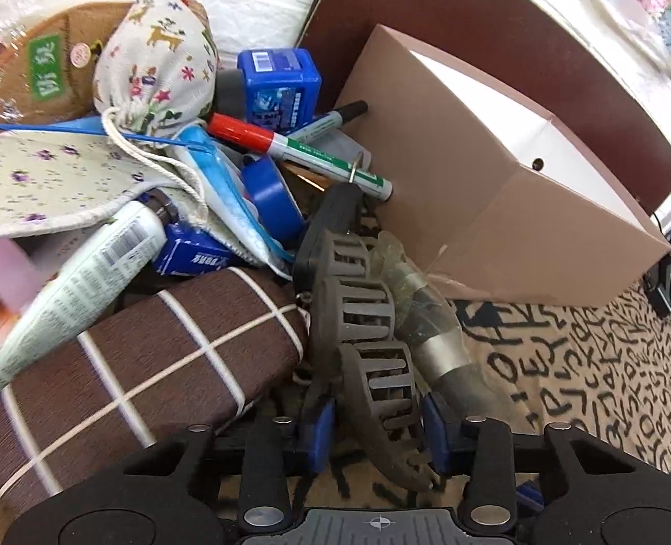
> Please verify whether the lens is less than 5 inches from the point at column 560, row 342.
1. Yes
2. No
2. No
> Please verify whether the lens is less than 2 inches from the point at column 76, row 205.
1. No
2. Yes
1. No
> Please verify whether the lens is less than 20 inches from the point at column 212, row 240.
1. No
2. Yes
2. Yes
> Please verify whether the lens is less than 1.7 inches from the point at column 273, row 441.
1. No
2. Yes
1. No
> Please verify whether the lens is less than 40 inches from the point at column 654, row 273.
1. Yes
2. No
1. Yes
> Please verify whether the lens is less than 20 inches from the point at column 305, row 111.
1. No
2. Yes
2. Yes
